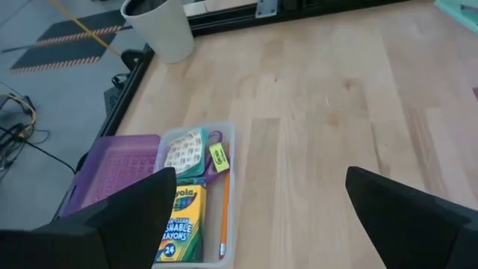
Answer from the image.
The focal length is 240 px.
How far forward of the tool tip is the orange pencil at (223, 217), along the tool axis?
19.0 cm

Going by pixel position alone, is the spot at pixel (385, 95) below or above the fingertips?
above

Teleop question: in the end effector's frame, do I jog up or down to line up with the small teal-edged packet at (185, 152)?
down

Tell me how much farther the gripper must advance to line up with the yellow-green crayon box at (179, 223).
16.4 cm

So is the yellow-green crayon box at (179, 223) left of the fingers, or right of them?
left

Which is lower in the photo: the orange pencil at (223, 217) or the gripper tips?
the orange pencil at (223, 217)

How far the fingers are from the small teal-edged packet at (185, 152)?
29.6 cm

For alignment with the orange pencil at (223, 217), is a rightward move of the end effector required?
no

